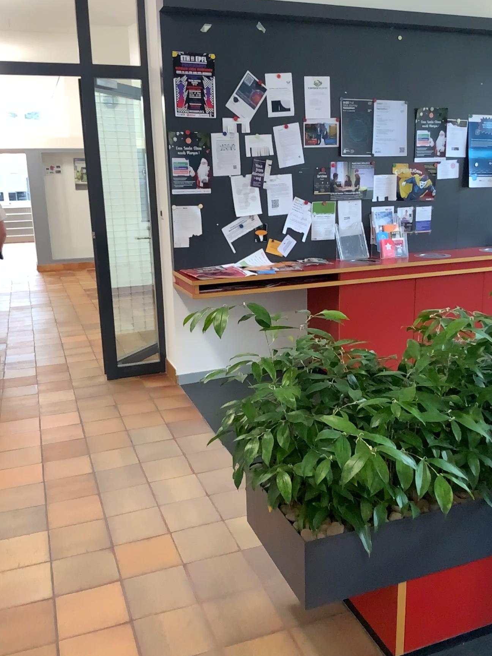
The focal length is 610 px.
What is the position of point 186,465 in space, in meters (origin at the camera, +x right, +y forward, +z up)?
(-0.32, 3.33, -0.75)

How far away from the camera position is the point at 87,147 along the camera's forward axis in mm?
4546

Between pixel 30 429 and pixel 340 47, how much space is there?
3.51 m

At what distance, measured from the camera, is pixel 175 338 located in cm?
463

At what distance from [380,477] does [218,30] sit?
3.66 m

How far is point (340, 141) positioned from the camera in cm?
469

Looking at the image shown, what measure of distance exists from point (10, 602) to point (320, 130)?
371 cm

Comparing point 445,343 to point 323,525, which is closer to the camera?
point 323,525

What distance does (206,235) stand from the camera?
4.50m

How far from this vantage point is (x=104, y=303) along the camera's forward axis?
4.71 meters

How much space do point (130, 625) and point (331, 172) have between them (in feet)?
11.7

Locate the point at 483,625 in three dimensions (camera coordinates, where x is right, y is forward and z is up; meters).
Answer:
(0.81, 2.08, -1.01)

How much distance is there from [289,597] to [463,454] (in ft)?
2.92

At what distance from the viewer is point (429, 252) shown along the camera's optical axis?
4.88m

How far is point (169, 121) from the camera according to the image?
420cm

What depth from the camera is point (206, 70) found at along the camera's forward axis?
422 cm

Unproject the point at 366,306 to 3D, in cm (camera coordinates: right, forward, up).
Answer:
(91, 457, 16)

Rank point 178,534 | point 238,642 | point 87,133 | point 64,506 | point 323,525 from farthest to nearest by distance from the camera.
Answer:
1. point 87,133
2. point 64,506
3. point 178,534
4. point 238,642
5. point 323,525

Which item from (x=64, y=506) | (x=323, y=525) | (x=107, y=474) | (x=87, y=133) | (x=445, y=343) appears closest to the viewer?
(x=323, y=525)

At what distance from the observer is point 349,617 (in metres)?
2.16

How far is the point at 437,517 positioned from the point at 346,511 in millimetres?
314

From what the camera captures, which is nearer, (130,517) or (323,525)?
(323,525)

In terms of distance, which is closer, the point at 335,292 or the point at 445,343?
the point at 445,343
